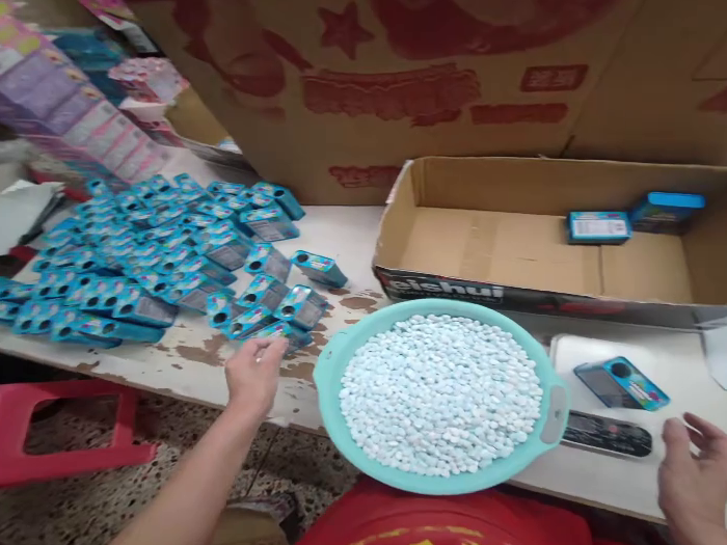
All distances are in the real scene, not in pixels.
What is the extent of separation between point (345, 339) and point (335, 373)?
0.063 metres

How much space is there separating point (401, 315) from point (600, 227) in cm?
43.1

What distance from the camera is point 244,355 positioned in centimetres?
40.5

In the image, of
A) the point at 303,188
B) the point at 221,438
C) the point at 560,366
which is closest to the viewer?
the point at 221,438

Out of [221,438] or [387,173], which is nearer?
[221,438]

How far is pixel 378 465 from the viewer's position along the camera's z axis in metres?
0.383

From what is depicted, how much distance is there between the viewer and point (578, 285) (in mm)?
542

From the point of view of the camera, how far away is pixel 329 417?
1.375 ft

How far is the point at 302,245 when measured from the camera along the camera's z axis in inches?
28.07

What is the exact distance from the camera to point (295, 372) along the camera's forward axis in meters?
0.575

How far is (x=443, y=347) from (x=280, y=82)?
1.756 feet

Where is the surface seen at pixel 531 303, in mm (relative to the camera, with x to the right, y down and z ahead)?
(251, 61, 459)

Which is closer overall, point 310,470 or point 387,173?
point 387,173

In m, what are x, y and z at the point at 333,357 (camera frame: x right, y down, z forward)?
(-0.039, 0.158, 0.462)

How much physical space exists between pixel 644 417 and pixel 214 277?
76.1 centimetres

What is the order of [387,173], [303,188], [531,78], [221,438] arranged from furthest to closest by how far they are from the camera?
[303,188], [387,173], [531,78], [221,438]

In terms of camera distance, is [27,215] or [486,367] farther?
[27,215]

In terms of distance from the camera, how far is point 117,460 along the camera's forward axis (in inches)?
43.23

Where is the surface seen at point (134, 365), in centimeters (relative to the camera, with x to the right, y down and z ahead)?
(-41.4, 22.7, 64.4)

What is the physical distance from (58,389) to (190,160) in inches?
35.07

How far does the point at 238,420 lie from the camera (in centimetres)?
35.7

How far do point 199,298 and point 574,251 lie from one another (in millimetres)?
699

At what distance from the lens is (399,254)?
64.4 centimetres
